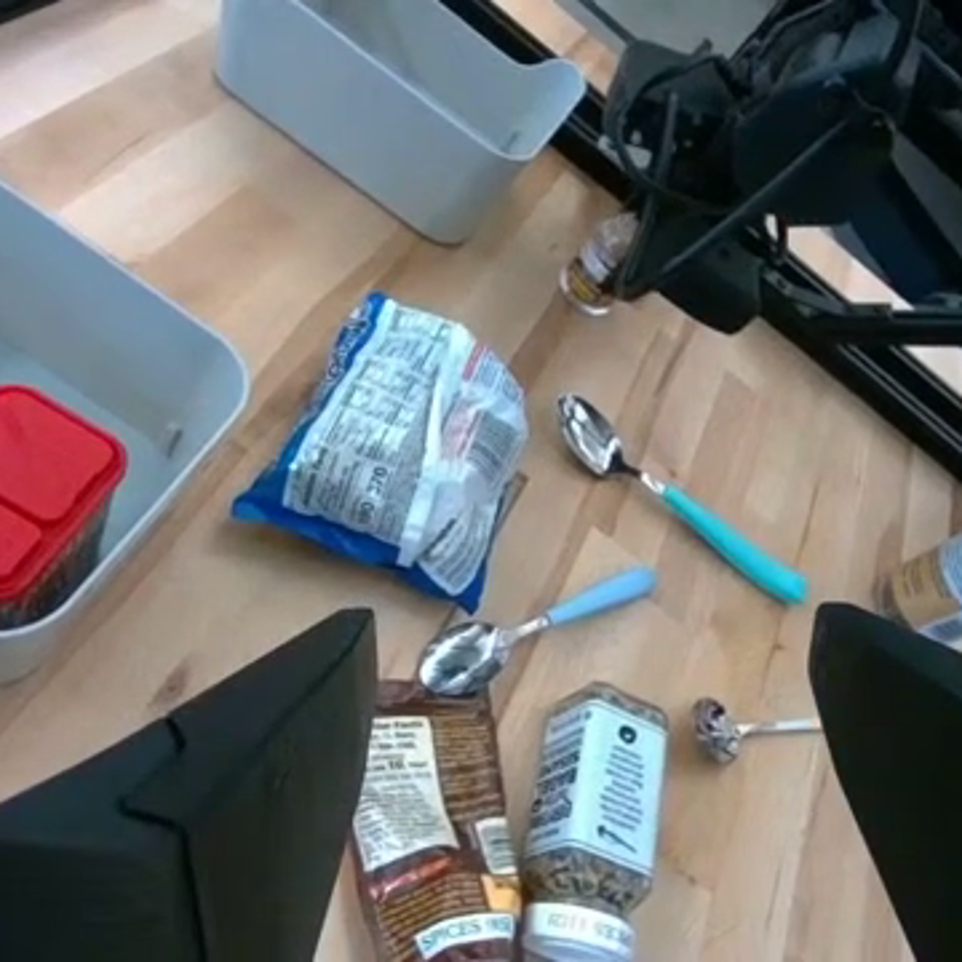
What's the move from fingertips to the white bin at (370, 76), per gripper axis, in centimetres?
Left 9.1 centimetres, up 10.6 centimetres, forward 41.2 centimetres
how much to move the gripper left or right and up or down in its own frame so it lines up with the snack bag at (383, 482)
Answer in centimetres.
Left 6.9 centimetres, down 6.9 centimetres
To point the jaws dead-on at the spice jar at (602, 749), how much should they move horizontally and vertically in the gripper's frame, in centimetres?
Right 2.5 centimetres, down 17.4 centimetres
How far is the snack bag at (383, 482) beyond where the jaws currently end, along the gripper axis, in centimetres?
25.3 centimetres
